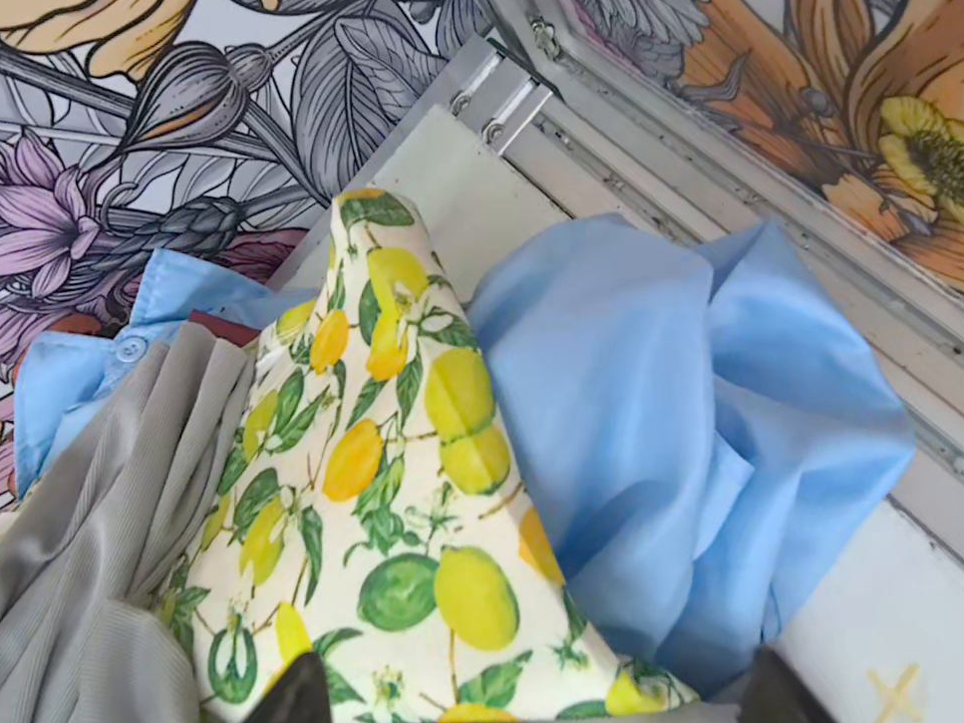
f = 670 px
Compute the lateral displacement of the metal frame rail at [943, 335] from the center of the fingertips. Answer: right 17.7 cm
Which side of the fingers is the cloth at [684, 397] on, and how far over? Answer: right 4.2 cm
Is the lemon-print fabric at [385, 460] less than 20 cm from the gripper's fingertips? Return a boolean. Answer: true
